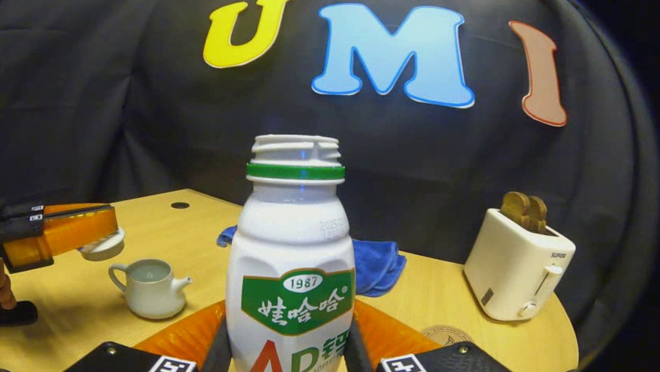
<question>closer one? the coaster at (x=445, y=333) / the spot at pixel (x=241, y=76)</question>
<answer>the coaster at (x=445, y=333)</answer>
<question>Of the tabletop at (x=159, y=231) and the spot at pixel (x=273, y=314), which has the smaller depth?</question>
<answer>the spot at pixel (x=273, y=314)</answer>
<question>From this vantage point, how far off is the teapot at (x=150, y=287) in cm? Round it. Spell it out.</question>
<answer>nineteen centimetres</answer>
<question>What's the depth of the spot at pixel (x=251, y=367) in this frame in cm? Round it. Spell it out.</question>
<answer>eight centimetres</answer>
<question>closer one? the spot at pixel (x=453, y=137) / the spot at pixel (x=369, y=363)</question>
<answer>the spot at pixel (x=369, y=363)</answer>
<question>Quick one: depth of the spot at pixel (x=270, y=323) in cm? Round it. Spell it out.</question>
<answer>seven centimetres</answer>
<question>Report the depth value at the spot at pixel (x=455, y=267). I need it in cm. Round it. Spell it out.</question>
<answer>forty-eight centimetres</answer>
